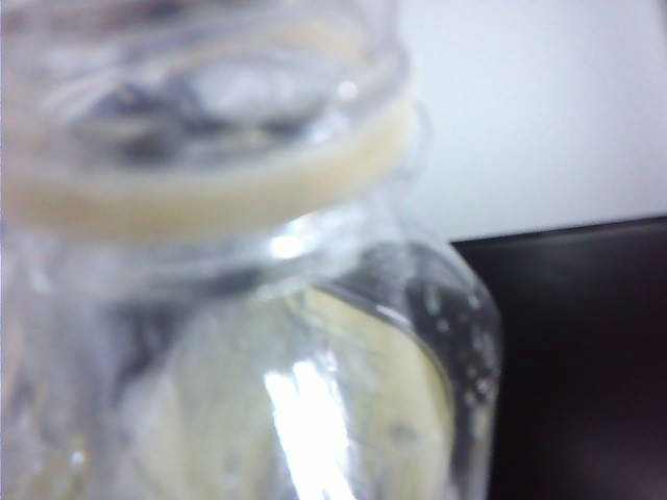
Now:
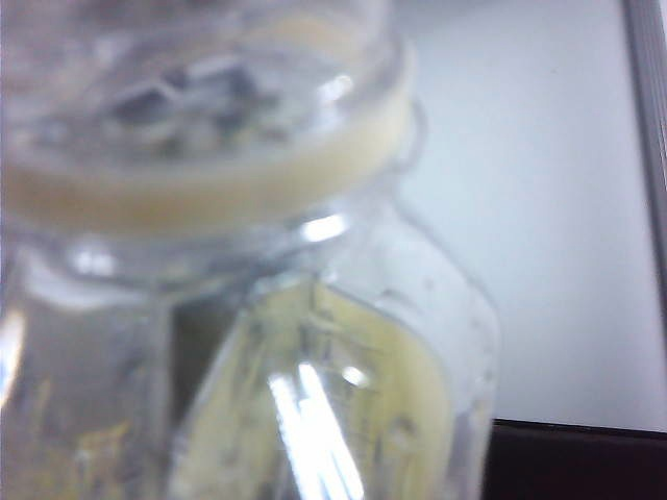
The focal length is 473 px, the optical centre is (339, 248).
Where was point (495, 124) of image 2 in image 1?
out of view
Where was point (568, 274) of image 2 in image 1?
[586, 104]
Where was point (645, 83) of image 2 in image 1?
out of view
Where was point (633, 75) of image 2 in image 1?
out of view
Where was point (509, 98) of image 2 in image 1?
out of view
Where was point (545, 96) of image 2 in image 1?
out of view
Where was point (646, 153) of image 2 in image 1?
out of view
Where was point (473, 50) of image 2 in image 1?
out of view
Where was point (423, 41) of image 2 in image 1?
out of view
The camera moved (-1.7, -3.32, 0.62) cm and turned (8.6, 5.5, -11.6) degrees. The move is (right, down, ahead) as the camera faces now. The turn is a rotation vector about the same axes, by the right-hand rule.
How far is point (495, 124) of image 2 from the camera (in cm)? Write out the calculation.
Match in image 1: out of view, so can't triangulate
Depth ≈ 37.3 cm
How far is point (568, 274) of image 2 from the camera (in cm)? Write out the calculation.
Match in image 1: (586, 104)
Lens distortion: small
Without the rotation = (586, 104) rotated by (-8.6, -5.5, 11.6) degrees = (541, 227)
Parallax in y = 227 − 274 = -47 px
Pixels from centre = 227 − 248 = -21 px
Depth = (focal length × move down − pixels from centre × move ahead) ÷ parallax = (473 × (-3.32) − (-21) × 0.62) ÷ (-47) = (-1570.36 − (-13.02)) ÷ (-47) = -1557.34 ÷ (-47) = 33.1 cm
